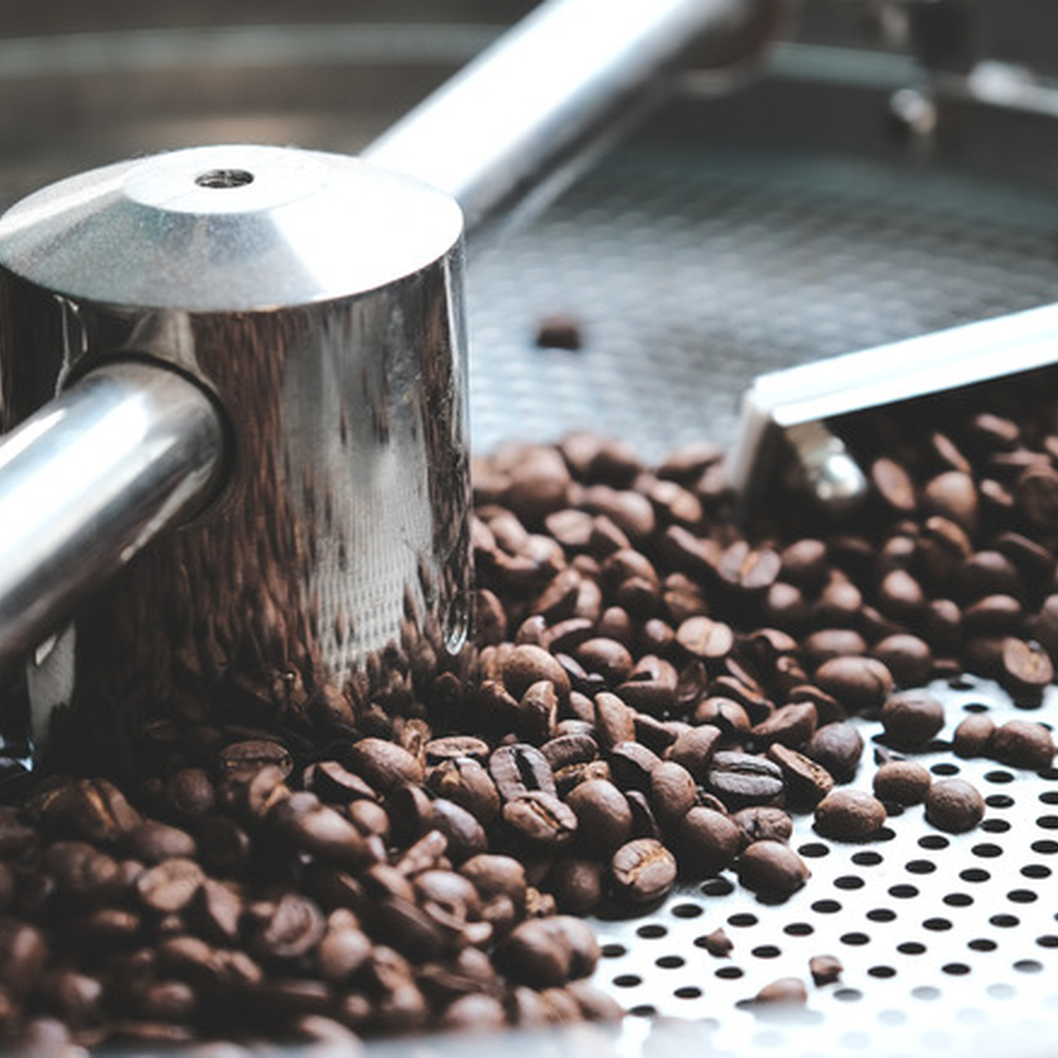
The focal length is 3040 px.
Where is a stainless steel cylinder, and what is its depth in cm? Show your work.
Pixel: (298, 414)
Edges: (235, 148), (288, 718)
Span in the image = √((288 − 235)² + (718 − 148)²) = 572 px
Physical span ≈ 9.0 cm
Distance = focal length × physical span / span in the image = 3040 × 9.0 / 572 = 47.8 cm
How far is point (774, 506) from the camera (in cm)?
57.8
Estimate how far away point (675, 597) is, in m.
0.555
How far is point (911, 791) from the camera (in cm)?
50.6
